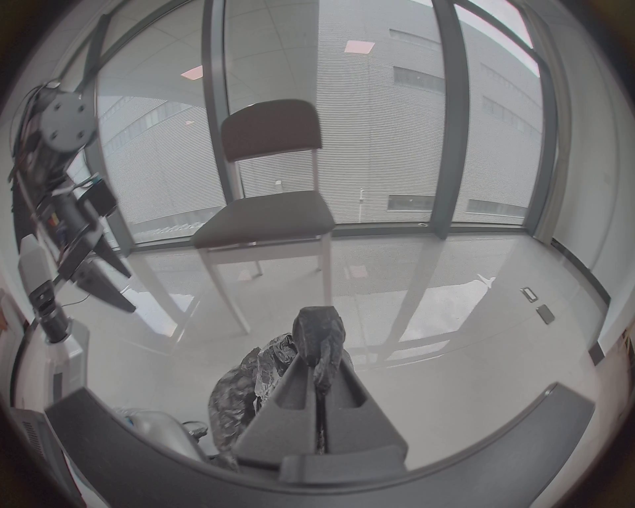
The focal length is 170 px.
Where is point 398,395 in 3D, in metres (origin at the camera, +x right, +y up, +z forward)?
(0.251, -0.437, 0.408)

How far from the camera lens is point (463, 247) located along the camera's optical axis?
102.7cm

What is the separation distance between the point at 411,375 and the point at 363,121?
1278mm

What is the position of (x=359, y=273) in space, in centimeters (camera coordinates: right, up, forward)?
(22.4, -10.3, 89.2)

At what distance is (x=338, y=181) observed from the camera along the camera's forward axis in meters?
1.08

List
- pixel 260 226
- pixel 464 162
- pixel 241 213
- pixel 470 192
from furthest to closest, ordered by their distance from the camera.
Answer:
1. pixel 470 192
2. pixel 464 162
3. pixel 241 213
4. pixel 260 226

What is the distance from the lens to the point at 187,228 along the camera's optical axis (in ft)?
3.98

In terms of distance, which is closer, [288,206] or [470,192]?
[288,206]

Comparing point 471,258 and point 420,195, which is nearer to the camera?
point 471,258

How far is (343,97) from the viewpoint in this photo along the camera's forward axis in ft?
2.59

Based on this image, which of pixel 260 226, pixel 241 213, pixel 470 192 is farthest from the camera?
pixel 470 192

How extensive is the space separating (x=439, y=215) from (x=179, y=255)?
205.1cm

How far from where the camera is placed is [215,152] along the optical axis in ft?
2.62

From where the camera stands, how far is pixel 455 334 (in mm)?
540

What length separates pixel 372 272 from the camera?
891 mm

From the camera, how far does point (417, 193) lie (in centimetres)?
111.3

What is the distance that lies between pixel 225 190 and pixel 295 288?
0.72 metres

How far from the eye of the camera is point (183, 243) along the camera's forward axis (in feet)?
4.00

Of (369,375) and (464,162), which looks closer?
(369,375)

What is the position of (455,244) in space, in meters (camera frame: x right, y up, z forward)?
(1.035, 0.074, 1.073)

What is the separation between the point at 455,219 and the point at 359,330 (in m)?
1.29

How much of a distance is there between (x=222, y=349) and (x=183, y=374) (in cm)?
19.3

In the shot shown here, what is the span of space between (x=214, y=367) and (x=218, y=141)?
1093 mm
